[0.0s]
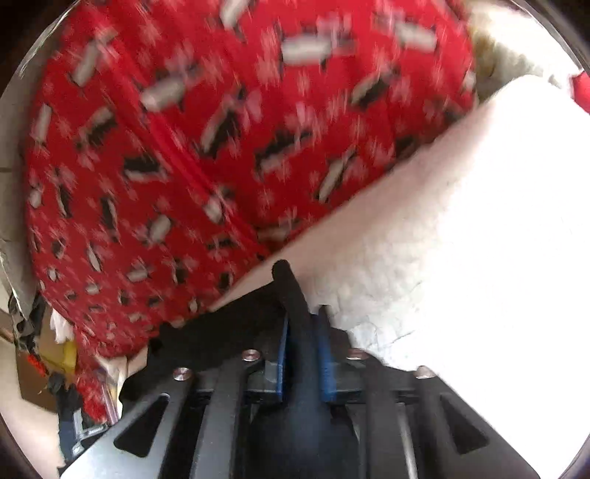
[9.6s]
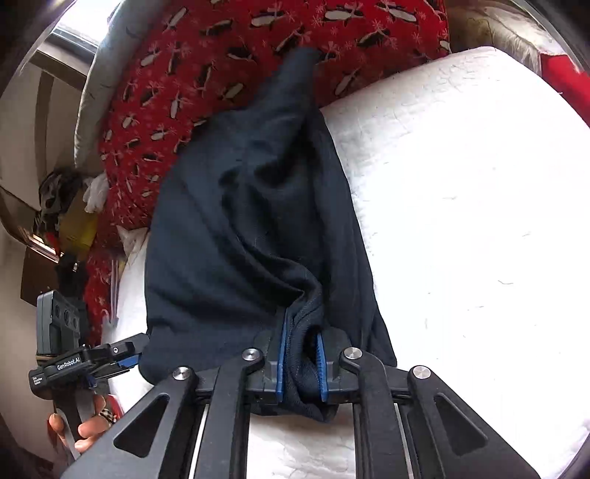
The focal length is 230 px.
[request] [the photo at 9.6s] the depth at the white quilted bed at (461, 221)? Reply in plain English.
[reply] Relative to the camera, the white quilted bed at (461, 221) sits at a depth of 92 millimeters.
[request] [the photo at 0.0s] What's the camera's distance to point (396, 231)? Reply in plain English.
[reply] Point (396, 231) appears at a camera distance of 135 millimeters.
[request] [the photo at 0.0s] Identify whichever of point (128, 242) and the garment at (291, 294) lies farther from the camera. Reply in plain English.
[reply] Between point (128, 242) and the garment at (291, 294), the more distant from the lens is point (128, 242).
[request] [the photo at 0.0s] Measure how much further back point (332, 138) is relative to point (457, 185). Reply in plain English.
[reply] How much farther point (332, 138) is than point (457, 185) from the camera: 70 millimeters.
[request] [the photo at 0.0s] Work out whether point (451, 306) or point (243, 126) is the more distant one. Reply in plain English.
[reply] Checking point (451, 306) against point (243, 126), the farther from the camera turns out to be point (243, 126).
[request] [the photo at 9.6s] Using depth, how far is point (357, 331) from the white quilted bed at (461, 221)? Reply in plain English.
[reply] The real-world distance between point (357, 331) and the white quilted bed at (461, 221) is approximately 76 millimeters.
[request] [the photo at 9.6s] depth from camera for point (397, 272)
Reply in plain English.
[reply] Point (397, 272) sits 103 millimeters from the camera.
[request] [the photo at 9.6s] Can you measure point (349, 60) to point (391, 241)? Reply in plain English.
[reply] The segment joining point (349, 60) and point (391, 241) has a length of 291 millimeters.
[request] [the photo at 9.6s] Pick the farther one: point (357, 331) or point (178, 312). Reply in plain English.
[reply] Of point (357, 331) and point (178, 312), the more remote from the camera is point (178, 312).
